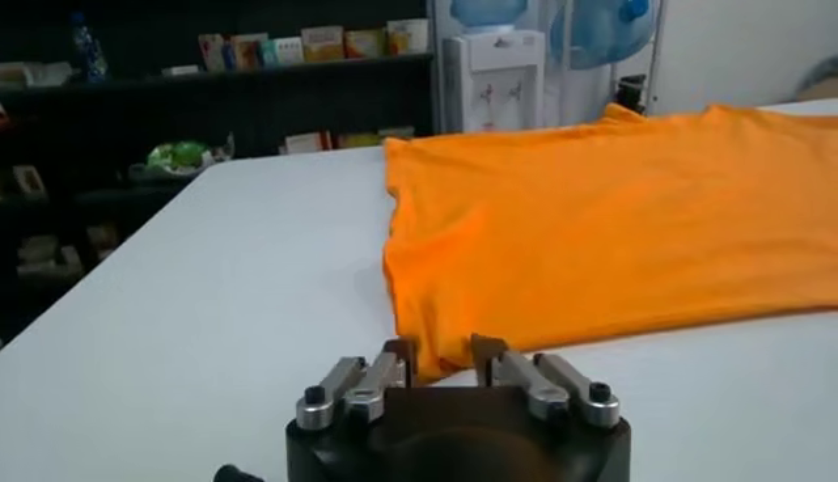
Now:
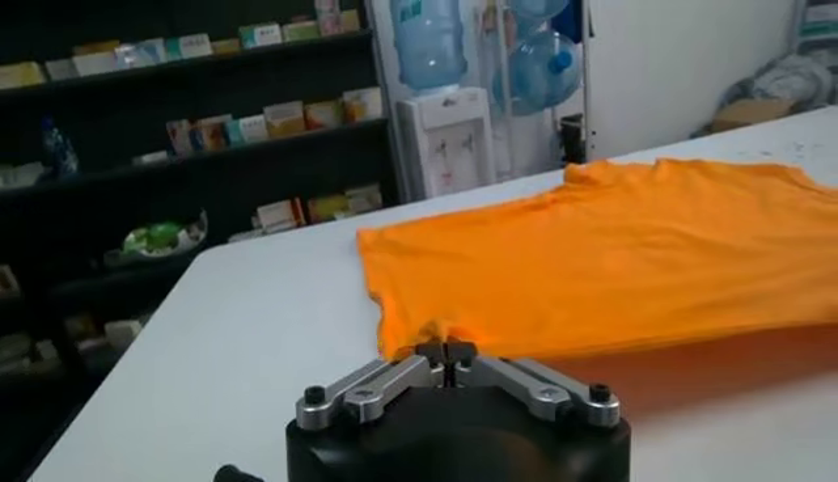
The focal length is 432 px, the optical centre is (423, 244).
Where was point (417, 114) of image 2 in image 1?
[464, 53]
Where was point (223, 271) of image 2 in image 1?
[234, 186]
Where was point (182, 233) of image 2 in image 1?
[207, 154]
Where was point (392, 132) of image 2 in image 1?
[435, 71]
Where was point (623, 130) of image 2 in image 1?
[687, 99]
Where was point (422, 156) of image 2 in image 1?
[464, 100]
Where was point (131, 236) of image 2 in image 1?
[156, 151]
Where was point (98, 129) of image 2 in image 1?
[130, 33]
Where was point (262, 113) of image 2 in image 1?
[299, 35]
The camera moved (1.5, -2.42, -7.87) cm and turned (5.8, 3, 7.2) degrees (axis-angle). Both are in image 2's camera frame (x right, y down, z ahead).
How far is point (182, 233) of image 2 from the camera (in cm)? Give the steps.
Same point in image 1: (207, 154)
Lens distortion: small
With the camera's turn undone = (207, 154) rotated by (-5.8, -3, -7.2) degrees = (174, 226)
Shift in x = 174 - 182 = -8 px, too small to triangulate
Depth by eye ≈ 163.0 cm
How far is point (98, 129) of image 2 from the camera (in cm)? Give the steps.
Same point in image 1: (130, 33)
Lens distortion: small
With the camera's turn undone = (130, 33) rotated by (-5.8, -3, -7.2) degrees = (86, 117)
Shift in x = 86 - 98 = -12 px
Pixels from centre = 86 - 423 = -337 px
Depth = (focal length · move right - pixels from centre · move ahead) / shift = (432 · 1.5 - (-337) · (-7.87)) / (-12) = (648 - 2652.19) / (-12) = -2004.19 / (-12) = 167.0 cm
